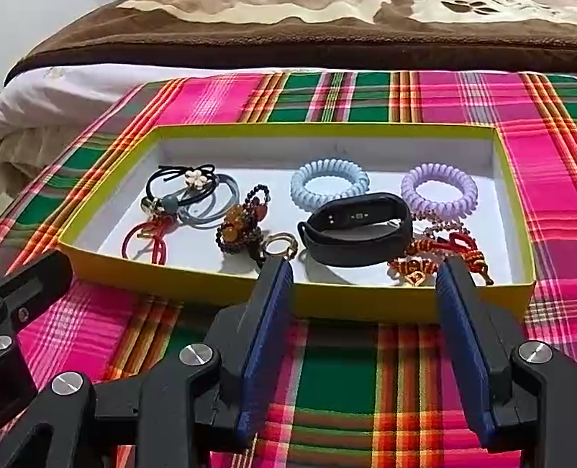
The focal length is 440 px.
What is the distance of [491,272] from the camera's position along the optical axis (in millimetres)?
236

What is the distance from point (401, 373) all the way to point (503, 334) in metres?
0.13

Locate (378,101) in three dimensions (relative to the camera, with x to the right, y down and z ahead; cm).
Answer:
(8.5, -12.6, 40.5)

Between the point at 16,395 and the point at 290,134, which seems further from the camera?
the point at 290,134

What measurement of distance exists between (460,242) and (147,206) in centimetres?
21.0

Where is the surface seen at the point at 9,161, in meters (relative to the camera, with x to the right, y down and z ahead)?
(-0.573, -0.117, 0.764)

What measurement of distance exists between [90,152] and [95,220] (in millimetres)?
144

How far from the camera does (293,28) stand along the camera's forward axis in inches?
24.43

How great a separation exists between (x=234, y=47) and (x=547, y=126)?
0.47m

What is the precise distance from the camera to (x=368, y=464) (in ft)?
0.57

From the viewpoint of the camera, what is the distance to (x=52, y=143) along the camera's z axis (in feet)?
2.38

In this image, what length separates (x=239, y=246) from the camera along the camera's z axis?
27.0 centimetres

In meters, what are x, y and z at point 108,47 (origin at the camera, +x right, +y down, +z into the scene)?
(-0.333, -0.313, 0.697)

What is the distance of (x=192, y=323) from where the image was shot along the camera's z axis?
24.8cm

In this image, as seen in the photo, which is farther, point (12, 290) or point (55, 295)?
point (55, 295)

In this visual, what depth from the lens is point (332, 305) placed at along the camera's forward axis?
0.22 metres

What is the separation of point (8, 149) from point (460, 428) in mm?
896

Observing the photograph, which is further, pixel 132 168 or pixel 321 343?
pixel 132 168

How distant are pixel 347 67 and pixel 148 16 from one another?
1.653 ft

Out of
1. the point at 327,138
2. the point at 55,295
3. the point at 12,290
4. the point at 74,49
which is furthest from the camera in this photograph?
the point at 74,49

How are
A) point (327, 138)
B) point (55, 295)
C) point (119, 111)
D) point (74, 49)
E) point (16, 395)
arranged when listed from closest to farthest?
point (16, 395) < point (55, 295) < point (327, 138) < point (119, 111) < point (74, 49)

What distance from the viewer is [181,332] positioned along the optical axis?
24.4 centimetres

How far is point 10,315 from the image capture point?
12.5cm
